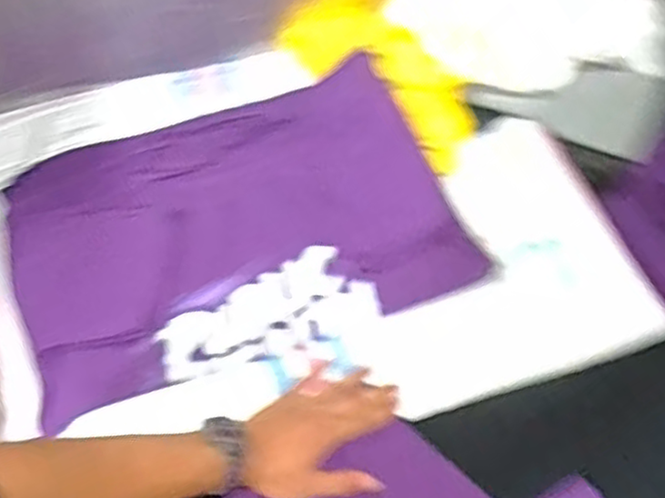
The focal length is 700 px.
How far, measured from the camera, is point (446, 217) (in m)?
0.82

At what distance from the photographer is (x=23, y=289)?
806mm

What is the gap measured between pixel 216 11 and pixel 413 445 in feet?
1.95

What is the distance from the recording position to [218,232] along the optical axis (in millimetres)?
816

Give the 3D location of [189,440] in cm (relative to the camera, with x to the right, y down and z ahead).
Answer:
(-12.4, 16.6, 60.0)

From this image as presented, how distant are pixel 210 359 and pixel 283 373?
0.08m

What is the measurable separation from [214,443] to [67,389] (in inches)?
7.62

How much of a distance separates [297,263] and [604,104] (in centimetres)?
43.0

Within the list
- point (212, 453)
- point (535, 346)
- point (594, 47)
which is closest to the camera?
point (212, 453)

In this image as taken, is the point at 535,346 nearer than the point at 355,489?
No

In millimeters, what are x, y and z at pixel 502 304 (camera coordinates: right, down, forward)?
(184, 61, 766)

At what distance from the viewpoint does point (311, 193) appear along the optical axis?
853mm

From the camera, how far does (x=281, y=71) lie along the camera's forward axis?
36.67 inches

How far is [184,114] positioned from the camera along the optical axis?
92.3 cm

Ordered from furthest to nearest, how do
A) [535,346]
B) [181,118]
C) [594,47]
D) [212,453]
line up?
[181,118], [594,47], [535,346], [212,453]

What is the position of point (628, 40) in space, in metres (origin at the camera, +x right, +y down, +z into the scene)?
(0.345, -0.244, 0.829)

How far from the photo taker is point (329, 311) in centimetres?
76.2

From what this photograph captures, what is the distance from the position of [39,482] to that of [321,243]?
428mm

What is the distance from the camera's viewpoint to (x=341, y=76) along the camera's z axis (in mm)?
921

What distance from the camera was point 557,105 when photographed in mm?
863

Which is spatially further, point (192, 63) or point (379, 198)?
point (192, 63)

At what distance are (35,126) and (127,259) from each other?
0.22 meters

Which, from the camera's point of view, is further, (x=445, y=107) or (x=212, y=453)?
(x=445, y=107)
